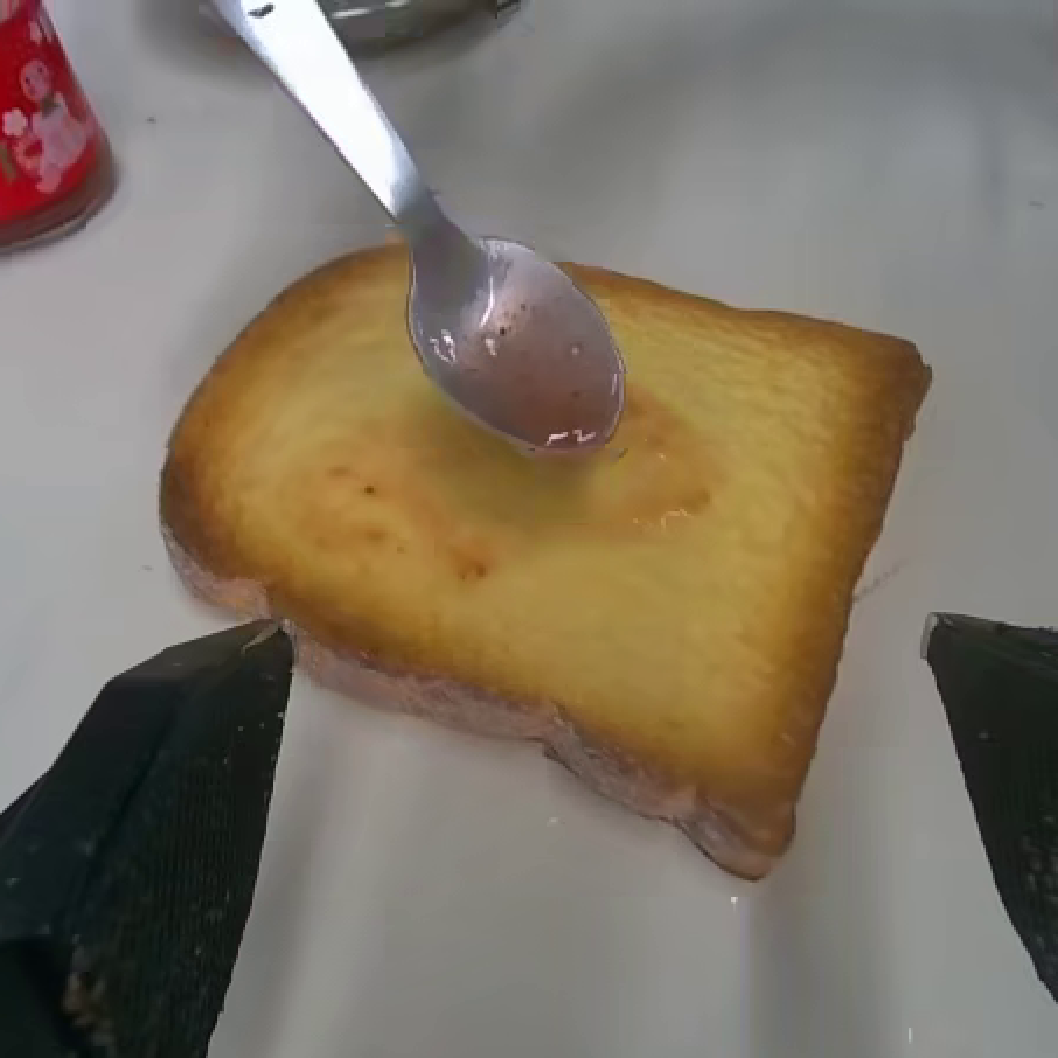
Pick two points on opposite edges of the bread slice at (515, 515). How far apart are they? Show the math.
Physical span ≈ 12.8 cm
Edge pixels: (182, 415), (846, 616)
Span in pixels = √((846 - 182)² + (616 - 415)²) = 694 px
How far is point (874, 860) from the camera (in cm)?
14.4
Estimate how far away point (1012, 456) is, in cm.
18.7
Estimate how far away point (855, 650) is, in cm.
16.4
